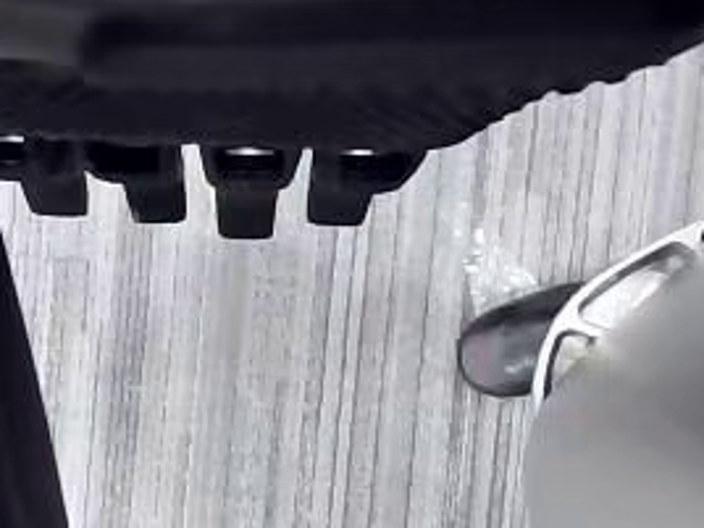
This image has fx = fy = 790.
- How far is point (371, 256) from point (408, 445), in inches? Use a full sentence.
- A string stretched from point (371, 256) to point (408, 445) would measure 6.1in.
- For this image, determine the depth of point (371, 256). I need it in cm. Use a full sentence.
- Point (371, 256) appears at a camera distance of 64.2cm.
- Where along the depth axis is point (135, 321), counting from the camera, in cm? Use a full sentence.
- Point (135, 321) lies at roughly 68.4cm from the camera.
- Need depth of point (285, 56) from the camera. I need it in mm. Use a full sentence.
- Point (285, 56) has a depth from the camera of 64mm.
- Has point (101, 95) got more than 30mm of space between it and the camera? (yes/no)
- Yes.
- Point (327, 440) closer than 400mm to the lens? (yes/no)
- No.
